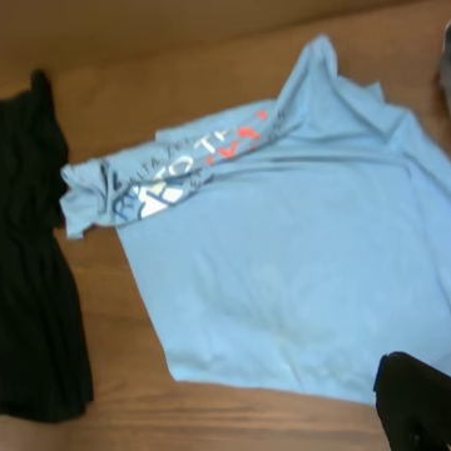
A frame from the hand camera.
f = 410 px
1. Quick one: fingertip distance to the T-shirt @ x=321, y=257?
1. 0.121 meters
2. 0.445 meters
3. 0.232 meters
2.
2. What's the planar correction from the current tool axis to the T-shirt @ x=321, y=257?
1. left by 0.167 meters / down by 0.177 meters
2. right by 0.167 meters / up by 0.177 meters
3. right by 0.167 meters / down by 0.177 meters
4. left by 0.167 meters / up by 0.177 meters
3.
